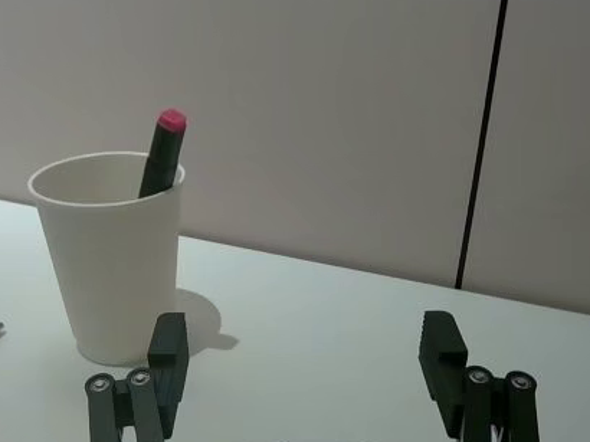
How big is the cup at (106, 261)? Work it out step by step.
Actual span ≈ 12.9 cm
Endpoints: (106, 153), (106, 363)
Apparent span = 363 - 153 = 210 px
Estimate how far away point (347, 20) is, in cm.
39.0
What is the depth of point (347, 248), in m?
0.460
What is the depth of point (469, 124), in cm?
38.8
